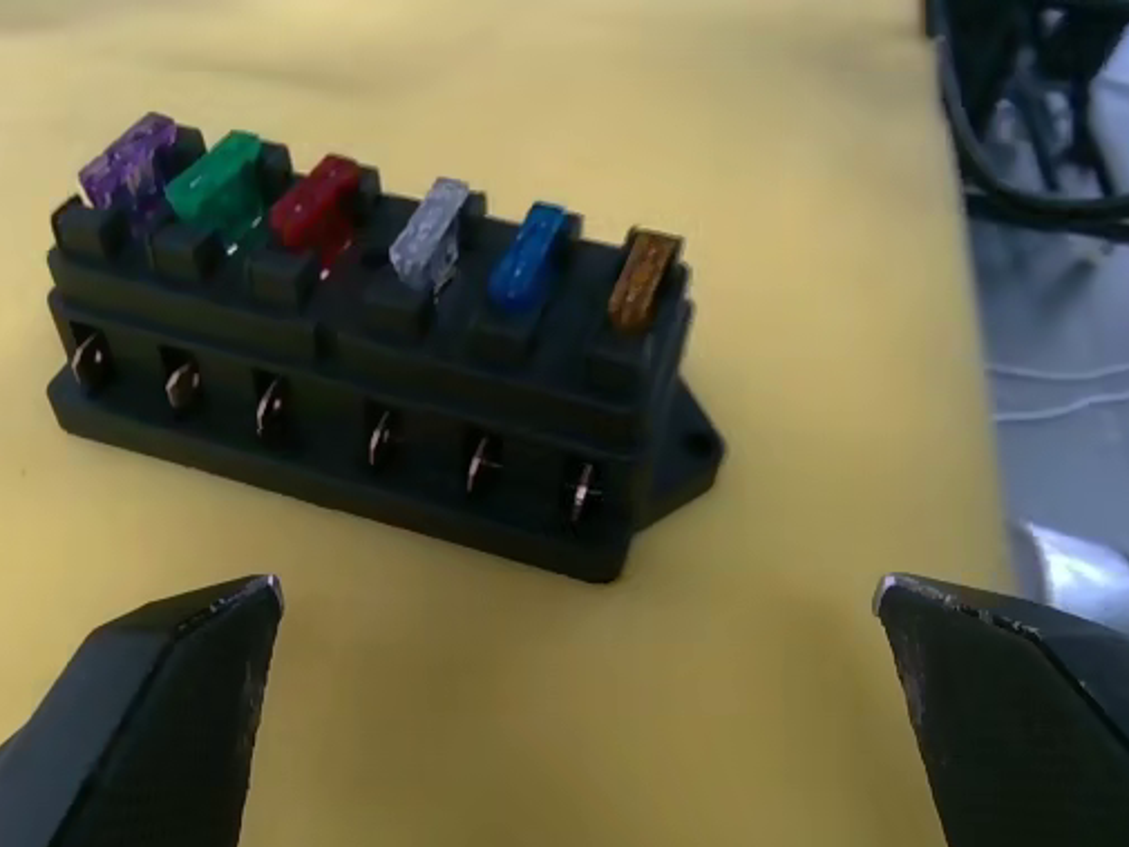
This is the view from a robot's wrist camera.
Would a robot be mistaken if it reported that the purple fuse at (121,179) appears left of the blue fuse at (519,284) in the camera image?
Answer:
no
Would a leftward swipe starting at the small red fuse at (309,217), as seen by the camera, head toward the purple fuse at (121,179)?
Answer:
yes
To switch this shot from landscape to portrait, suppose you rotate it a quarter turn to the right, clockwise. Would the blue fuse at (519,284) then sit above or below the small red fuse at (309,217)?
Answer:
below
